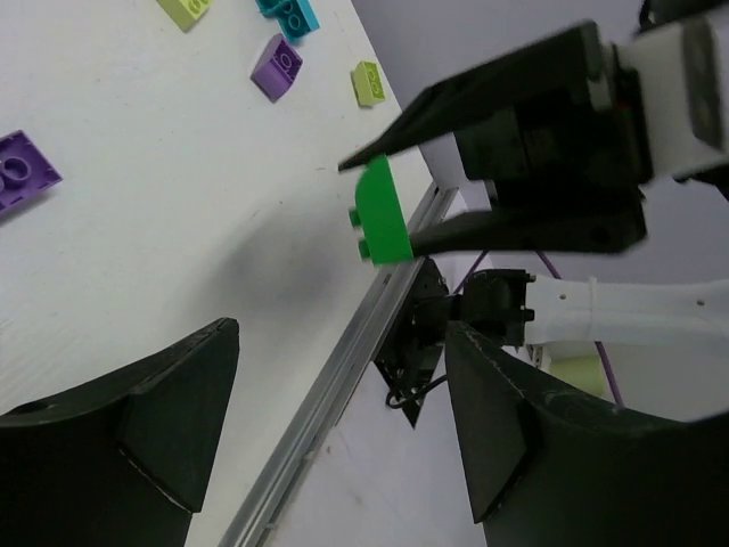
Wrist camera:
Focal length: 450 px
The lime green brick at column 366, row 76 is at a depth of 0.542 metres.
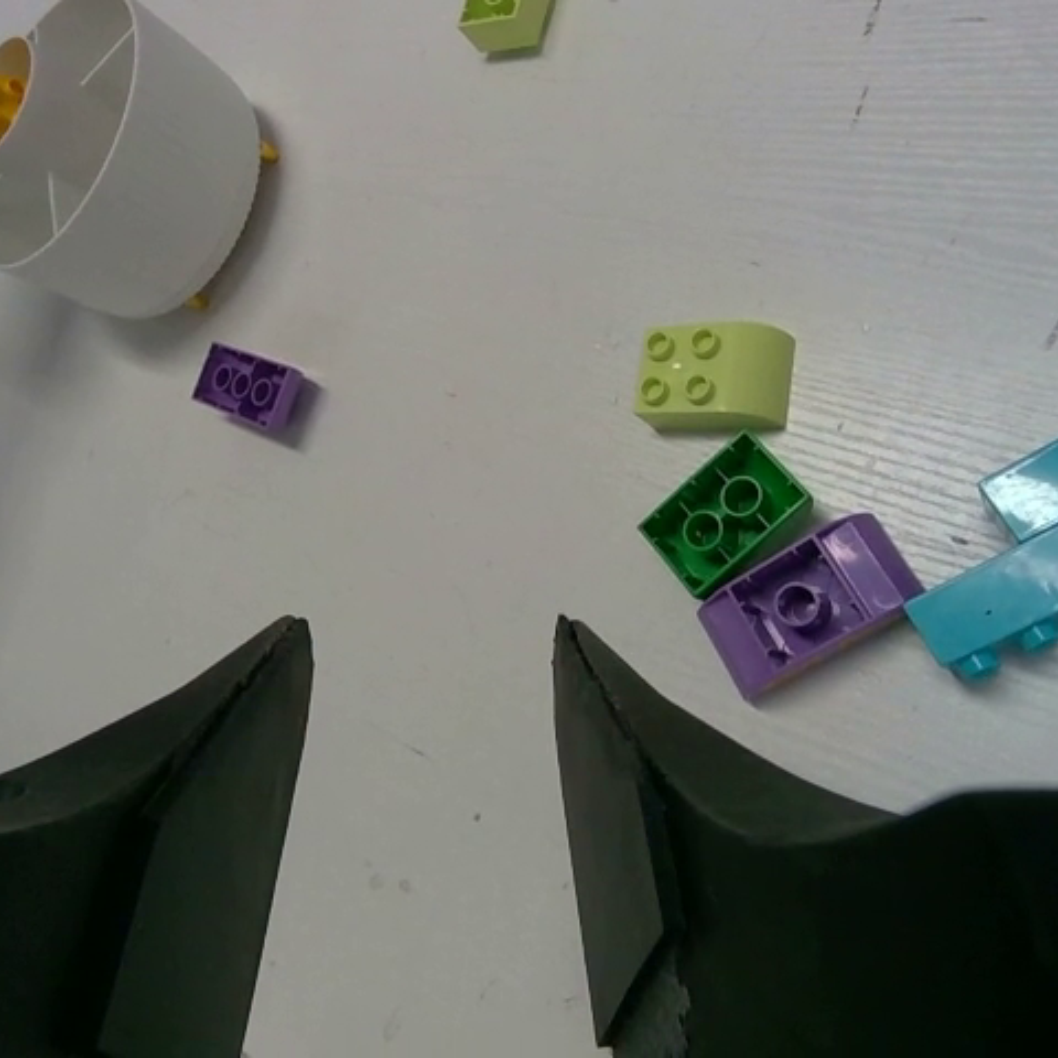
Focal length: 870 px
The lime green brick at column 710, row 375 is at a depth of 0.287 metres.
